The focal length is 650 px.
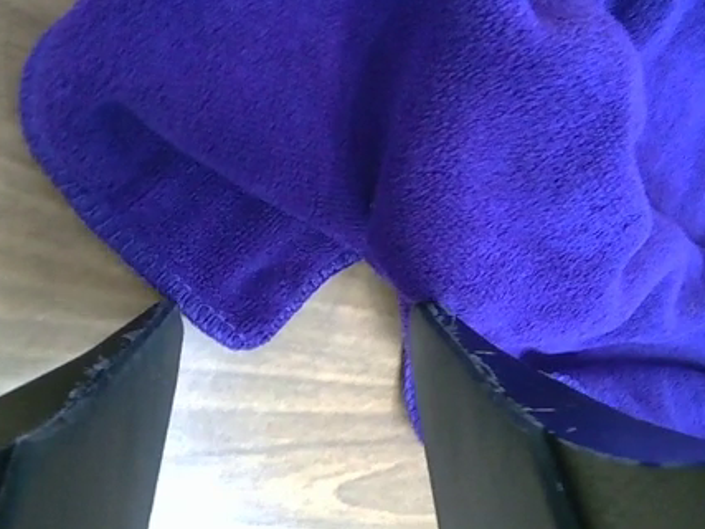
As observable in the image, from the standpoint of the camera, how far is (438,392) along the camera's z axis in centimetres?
12.2

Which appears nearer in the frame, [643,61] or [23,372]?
[23,372]

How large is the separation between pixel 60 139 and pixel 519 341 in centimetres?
11.1

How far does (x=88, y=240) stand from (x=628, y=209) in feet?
0.377

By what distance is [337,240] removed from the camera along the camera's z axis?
144mm

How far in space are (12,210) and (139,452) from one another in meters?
0.054

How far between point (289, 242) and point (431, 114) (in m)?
0.046

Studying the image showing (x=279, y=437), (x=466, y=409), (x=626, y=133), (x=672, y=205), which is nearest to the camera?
(x=466, y=409)

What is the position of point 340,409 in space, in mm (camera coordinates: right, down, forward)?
(-4, 43, 196)

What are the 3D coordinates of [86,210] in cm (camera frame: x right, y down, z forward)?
(-5.3, -1.1, 12.5)

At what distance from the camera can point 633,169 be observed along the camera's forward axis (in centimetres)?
13.8

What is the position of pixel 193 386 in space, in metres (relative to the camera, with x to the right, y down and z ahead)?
(-0.040, 0.031, 0.162)

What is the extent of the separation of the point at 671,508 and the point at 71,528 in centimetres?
6.7

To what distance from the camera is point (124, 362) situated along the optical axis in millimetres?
104

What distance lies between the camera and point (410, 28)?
0.119 meters

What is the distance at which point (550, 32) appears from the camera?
0.120 m

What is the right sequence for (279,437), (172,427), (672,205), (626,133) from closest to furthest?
(626,133)
(172,427)
(279,437)
(672,205)

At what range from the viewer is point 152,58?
11.0 cm

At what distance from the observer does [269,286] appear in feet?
0.494

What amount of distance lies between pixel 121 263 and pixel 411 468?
0.133 m

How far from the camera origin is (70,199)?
123 mm

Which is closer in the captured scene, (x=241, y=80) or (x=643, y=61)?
(x=241, y=80)

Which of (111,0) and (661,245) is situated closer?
(111,0)
